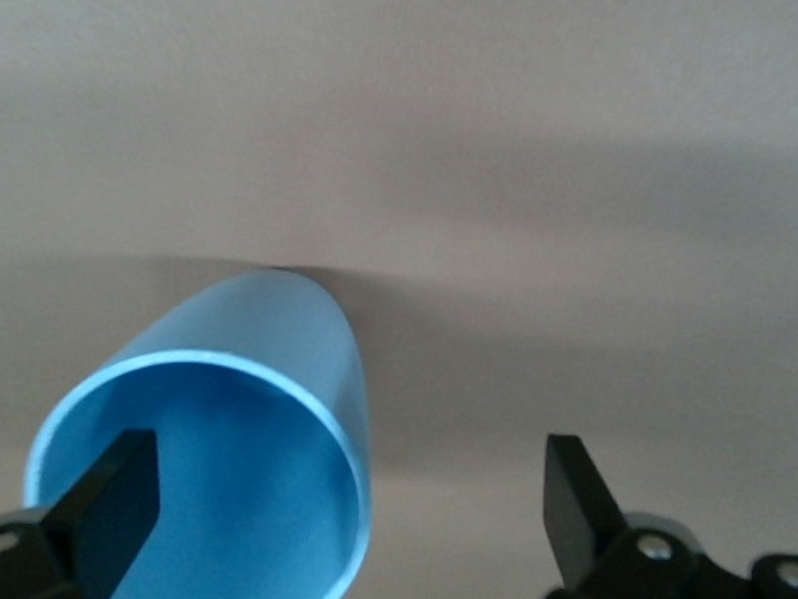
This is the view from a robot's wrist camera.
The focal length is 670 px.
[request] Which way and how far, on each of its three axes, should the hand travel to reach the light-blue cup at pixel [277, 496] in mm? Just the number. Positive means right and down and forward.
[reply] -27, +34, +37
